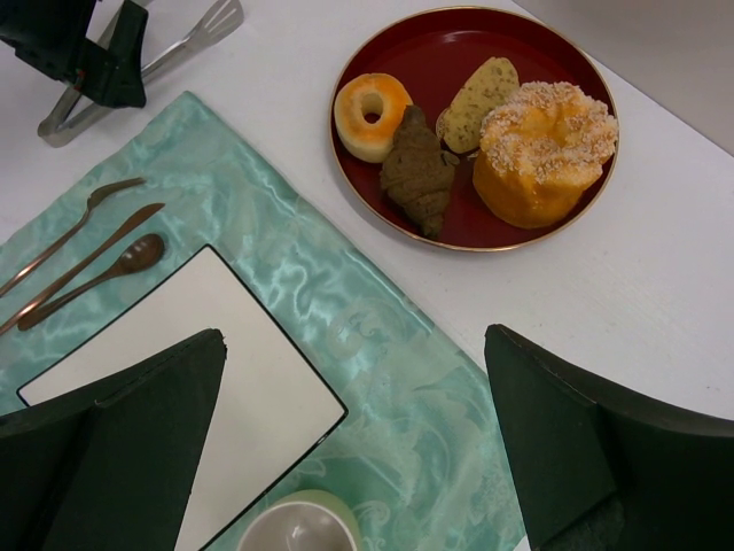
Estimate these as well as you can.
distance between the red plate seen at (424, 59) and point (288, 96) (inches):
6
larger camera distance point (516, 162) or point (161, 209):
point (161, 209)
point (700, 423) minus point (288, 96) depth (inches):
-18
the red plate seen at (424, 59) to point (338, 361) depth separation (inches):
4
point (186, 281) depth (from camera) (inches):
17
